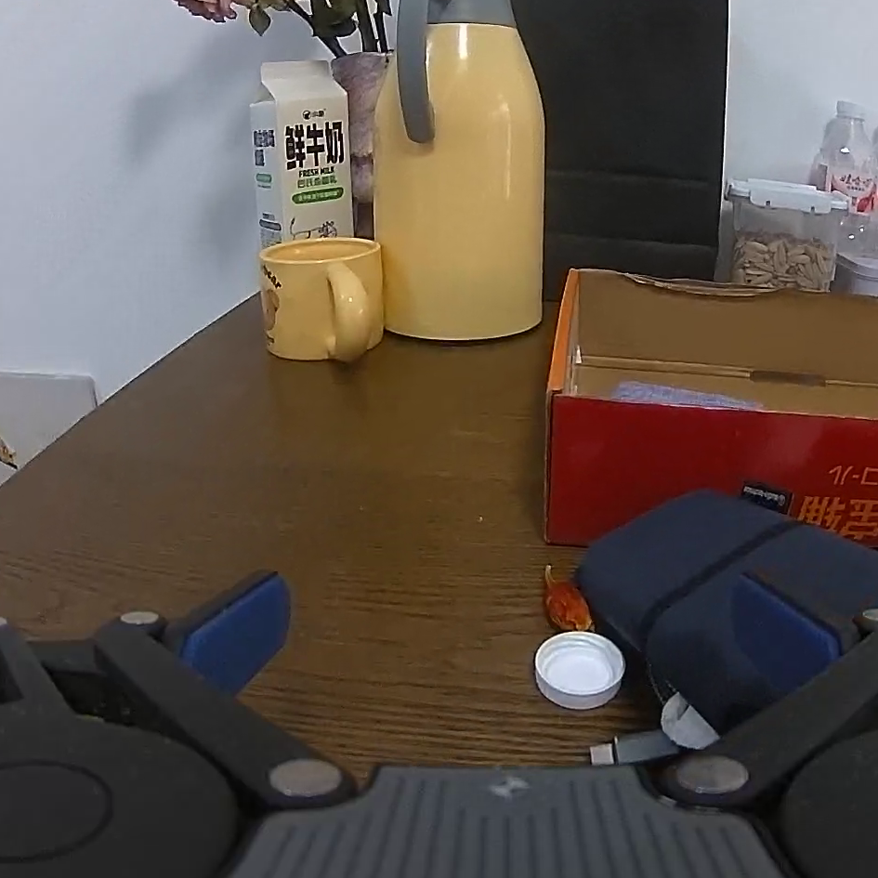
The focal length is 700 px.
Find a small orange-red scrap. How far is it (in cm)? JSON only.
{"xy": [568, 602], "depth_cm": 24.2}
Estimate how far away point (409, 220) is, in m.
0.51
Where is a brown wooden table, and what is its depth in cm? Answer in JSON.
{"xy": [329, 453], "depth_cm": 37.1}
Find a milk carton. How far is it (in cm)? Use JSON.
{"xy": [304, 154], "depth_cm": 56.5}
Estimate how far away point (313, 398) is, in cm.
43.9
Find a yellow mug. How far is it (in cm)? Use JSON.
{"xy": [321, 300], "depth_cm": 47.5}
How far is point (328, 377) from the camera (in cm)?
47.1
